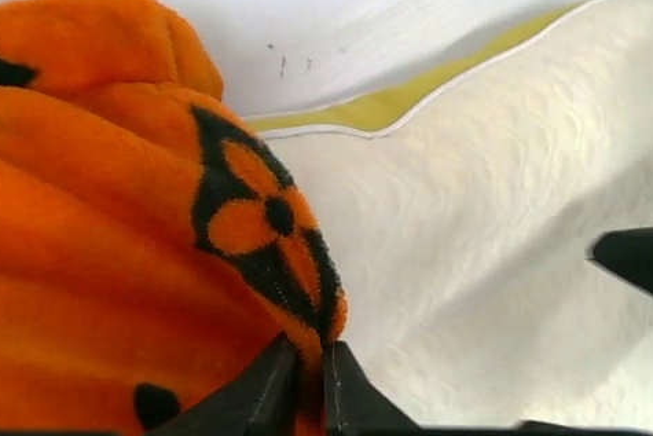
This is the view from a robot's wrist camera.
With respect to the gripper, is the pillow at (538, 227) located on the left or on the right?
right

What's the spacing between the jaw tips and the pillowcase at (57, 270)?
69 mm

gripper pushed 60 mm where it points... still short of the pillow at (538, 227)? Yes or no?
yes

